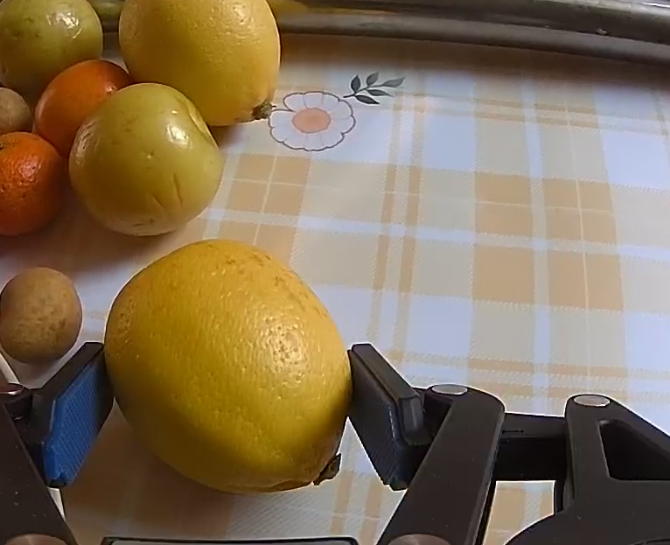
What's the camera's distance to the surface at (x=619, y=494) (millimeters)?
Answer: 70
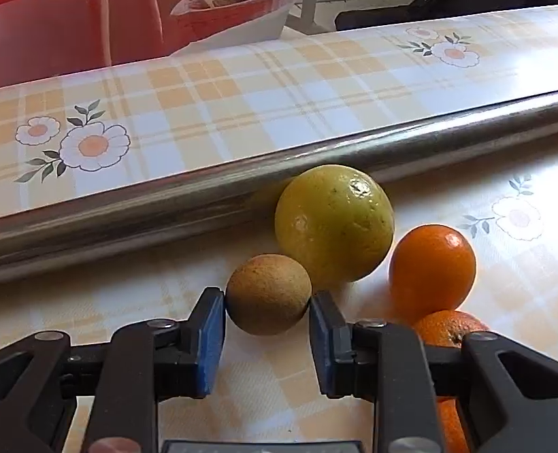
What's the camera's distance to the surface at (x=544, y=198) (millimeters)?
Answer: 258
